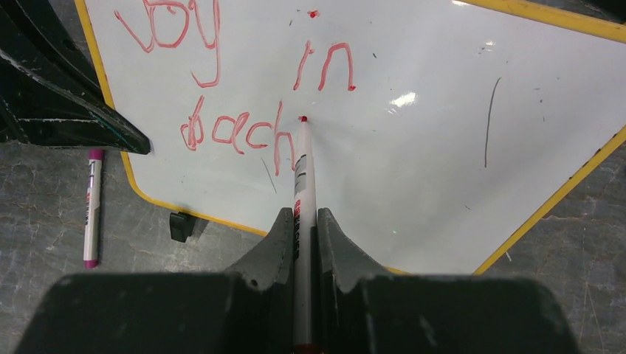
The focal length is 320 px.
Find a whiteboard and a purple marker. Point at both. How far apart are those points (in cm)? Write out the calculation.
Whiteboard: pixel (390, 70), depth ≈ 16.4 cm
Purple marker: pixel (90, 254), depth ≈ 28.7 cm
Difference across the image ≈ 27.2 cm
Depth difference = 28.7 - 16.4 = 12.3 cm
Total distance = √(difference across the image² + depth difference²) = √(27.2² + 12.3²) = 29.9 cm
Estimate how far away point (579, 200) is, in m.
0.31
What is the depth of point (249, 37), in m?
0.17
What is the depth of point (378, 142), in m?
0.19
